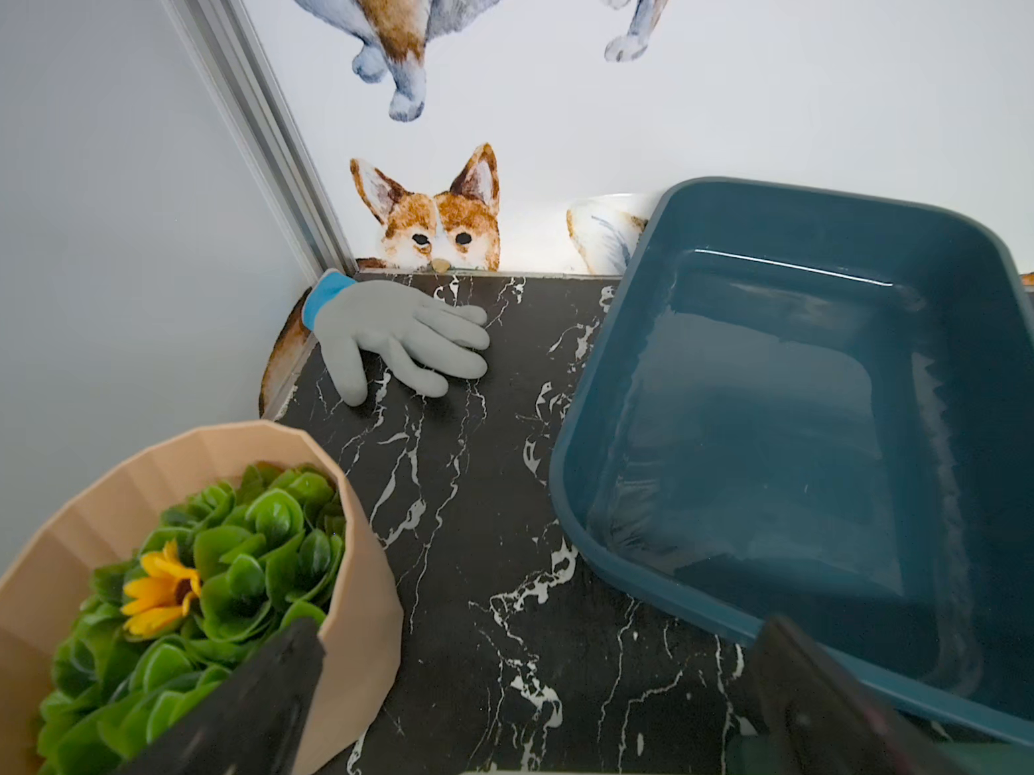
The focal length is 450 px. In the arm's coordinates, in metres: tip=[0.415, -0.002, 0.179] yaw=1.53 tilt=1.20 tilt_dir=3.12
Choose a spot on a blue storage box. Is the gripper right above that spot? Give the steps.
Blue storage box: pixel (819, 454)
Spot straight below the gripper: (560, 737)
Offset right in the image ≈ 0.182 m
Offset up in the image ≈ 0.146 m
Image right, in the arm's axes = (cos(yaw), sin(yaw)) = (cos(1.53), sin(1.53)) = (0.041, 0.999)
Image up, in the arm's axes = (-sin(yaw), cos(yaw)) = (-0.999, 0.041)
Move = offset right · image right + offset up · image up = 0.182 · (0.041, 0.999) + 0.146 · (-0.999, 0.041) = (-0.138, 0.188) m
Target = tip + move = (0.415, -0.002) + (-0.138, 0.188) = (0.277, 0.186) m
Length of the move = √((-0.138)² + 0.188²) = 0.233 m
Lined up (within 0.02 m)? 0.233 ≥ 0.02, so no
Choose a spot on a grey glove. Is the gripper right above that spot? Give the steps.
Grey glove: pixel (377, 316)
Spot straight below the gripper: (560, 737)
Offset right in the image ≈ -0.149 m
Offset up in the image ≈ 0.271 m
Image right, in the arm's axes = (cos(yaw), sin(yaw)) = (cos(1.53), sin(1.53)) = (0.041, 0.999)
Image up, in the arm's axes = (-sin(yaw), cos(yaw)) = (-0.999, 0.041)
Move = offset right · image right + offset up · image up = -0.149 · (0.041, 0.999) + 0.271 · (-0.999, 0.041) = (-0.277, -0.138) m
Target = tip + move = (0.415, -0.002) + (-0.277, -0.138) = (0.138, -0.140) m
Length of the move = √((-0.277)² + (-0.138)²) = 0.309 m
Lined up (within 0.02 m)? 0.309 ≥ 0.02, so no
